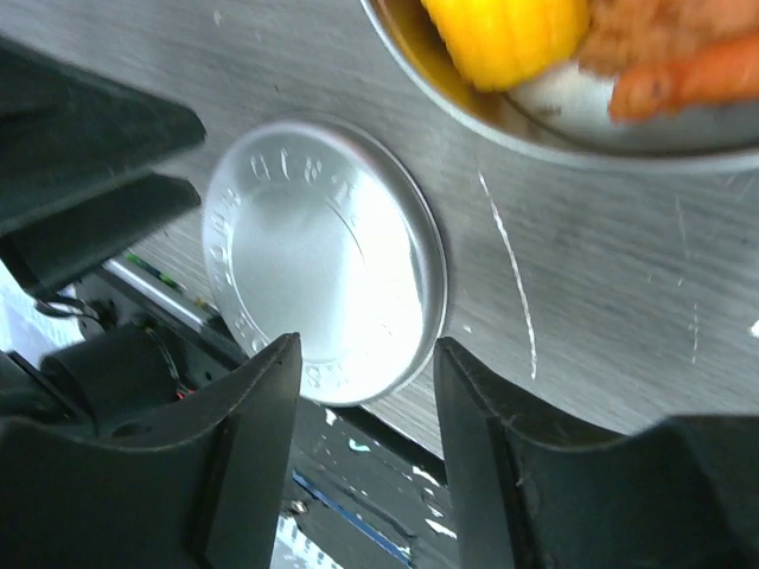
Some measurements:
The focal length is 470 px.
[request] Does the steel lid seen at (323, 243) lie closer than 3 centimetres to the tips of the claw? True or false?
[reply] False.
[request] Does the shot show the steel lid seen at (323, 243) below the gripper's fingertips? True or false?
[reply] False.
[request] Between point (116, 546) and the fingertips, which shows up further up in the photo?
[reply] The fingertips.
